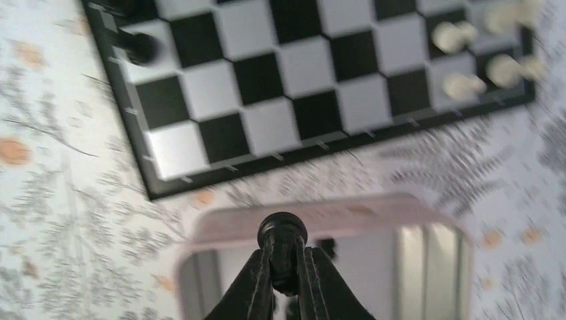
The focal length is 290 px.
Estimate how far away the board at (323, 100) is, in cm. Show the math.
Actual size ≈ 28.1 cm
Edges: (116, 100), (532, 100)
Size in pixels = 532 − 116 = 416 px
Depth = focal length × actual size ÷ size in pixels = 290 × 28.1 ÷ 416 = 19.6 cm
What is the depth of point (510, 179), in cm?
22.8
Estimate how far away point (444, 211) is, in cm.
22.9
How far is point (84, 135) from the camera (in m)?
0.20
